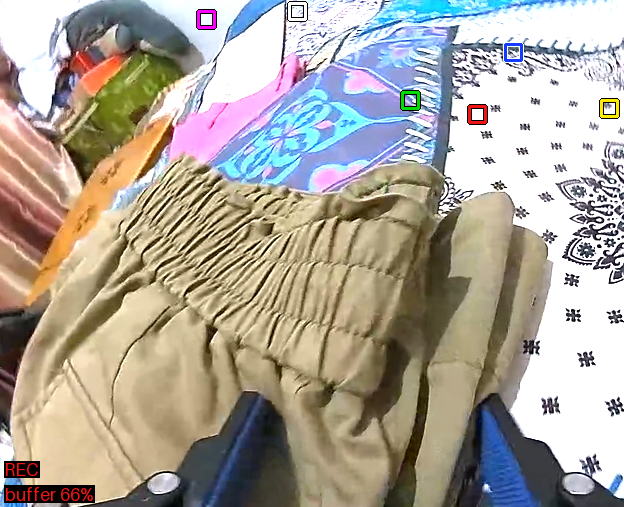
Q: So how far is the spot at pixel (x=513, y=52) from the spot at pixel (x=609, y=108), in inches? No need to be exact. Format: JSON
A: {"value_in": 3}
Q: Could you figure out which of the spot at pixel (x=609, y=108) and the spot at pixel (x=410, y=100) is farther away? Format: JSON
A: {"value": "spot at pixel (x=410, y=100)"}
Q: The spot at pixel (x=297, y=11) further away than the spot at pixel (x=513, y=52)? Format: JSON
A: {"value": true}
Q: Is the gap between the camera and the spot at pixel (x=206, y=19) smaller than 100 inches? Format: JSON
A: {"value": true}
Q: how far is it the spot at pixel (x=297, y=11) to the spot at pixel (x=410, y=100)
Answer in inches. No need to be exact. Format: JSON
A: {"value_in": 18}
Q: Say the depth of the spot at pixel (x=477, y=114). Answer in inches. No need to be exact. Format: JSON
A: {"value_in": 8}
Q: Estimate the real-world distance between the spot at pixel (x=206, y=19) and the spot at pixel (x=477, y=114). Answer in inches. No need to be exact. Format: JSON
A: {"value_in": 66}
